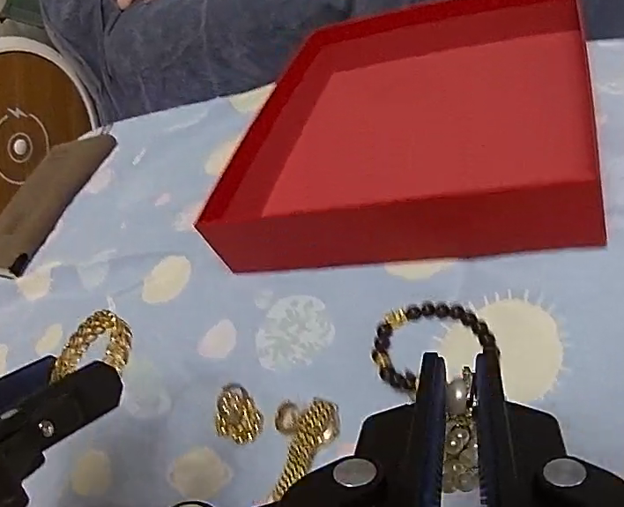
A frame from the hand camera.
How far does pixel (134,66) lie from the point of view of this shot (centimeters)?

118.5 cm from the camera.

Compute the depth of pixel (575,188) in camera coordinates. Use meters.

Its depth is about 0.222 m.

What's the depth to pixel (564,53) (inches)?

I'd say 14.4 in.

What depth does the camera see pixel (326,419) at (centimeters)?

Approximately 26.1 cm.

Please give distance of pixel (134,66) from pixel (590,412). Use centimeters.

About 123.1 cm.

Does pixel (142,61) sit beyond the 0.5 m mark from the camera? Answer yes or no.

yes

